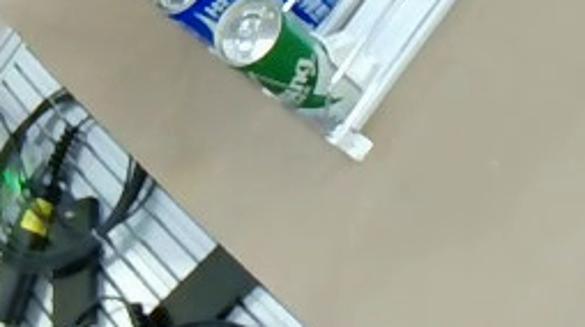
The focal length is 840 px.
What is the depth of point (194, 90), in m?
0.741
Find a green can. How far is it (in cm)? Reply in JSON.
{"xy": [261, 40], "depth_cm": 54.6}
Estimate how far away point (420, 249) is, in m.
0.604
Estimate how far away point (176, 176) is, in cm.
71.3
